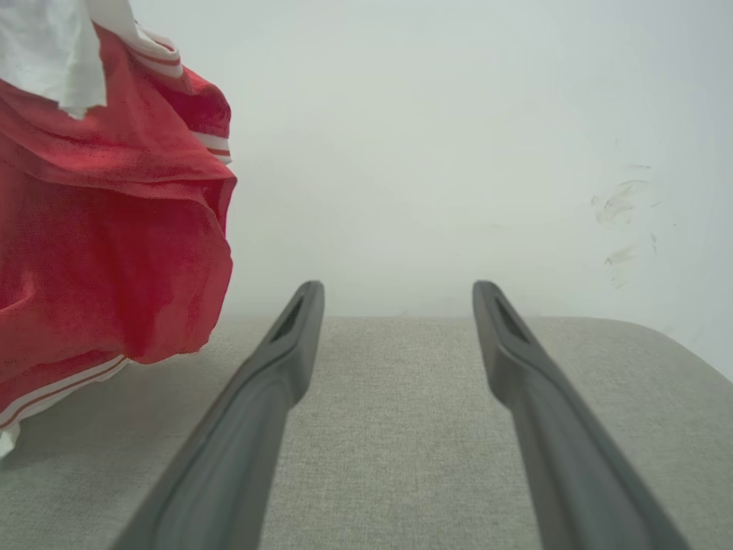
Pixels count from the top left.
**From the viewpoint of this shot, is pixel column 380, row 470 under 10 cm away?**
No.

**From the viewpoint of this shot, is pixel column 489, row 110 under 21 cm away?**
No.

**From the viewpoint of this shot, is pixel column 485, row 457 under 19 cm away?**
No.

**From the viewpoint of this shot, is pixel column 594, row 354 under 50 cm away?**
Yes.

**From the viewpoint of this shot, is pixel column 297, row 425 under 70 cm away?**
Yes.

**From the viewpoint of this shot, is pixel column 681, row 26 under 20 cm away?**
No.

